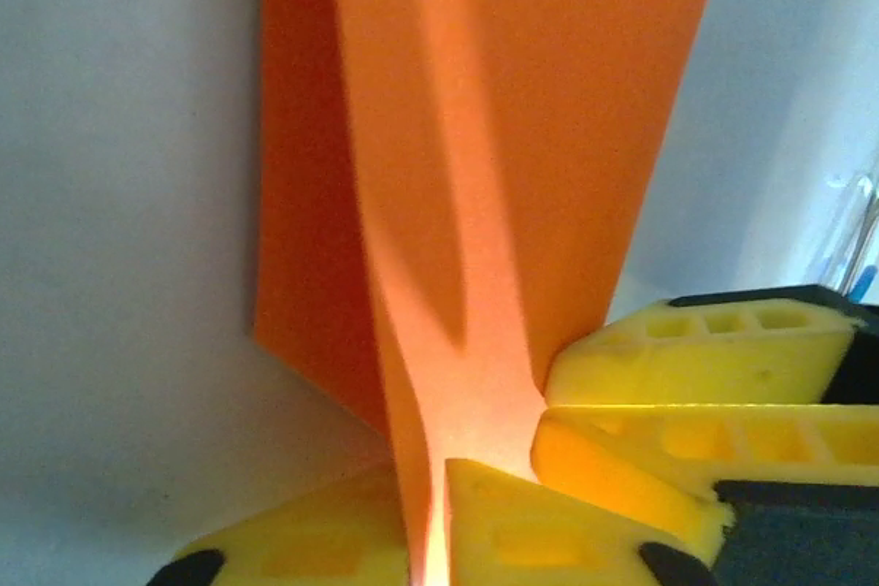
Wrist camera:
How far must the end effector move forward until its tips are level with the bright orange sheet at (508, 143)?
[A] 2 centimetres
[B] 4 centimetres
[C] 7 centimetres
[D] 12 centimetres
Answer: A
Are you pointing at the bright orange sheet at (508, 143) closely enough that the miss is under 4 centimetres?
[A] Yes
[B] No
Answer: B
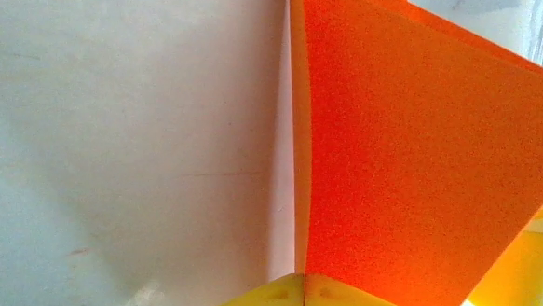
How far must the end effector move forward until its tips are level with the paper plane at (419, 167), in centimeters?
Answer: 2 centimetres
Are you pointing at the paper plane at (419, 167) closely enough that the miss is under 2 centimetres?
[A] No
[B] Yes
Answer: A
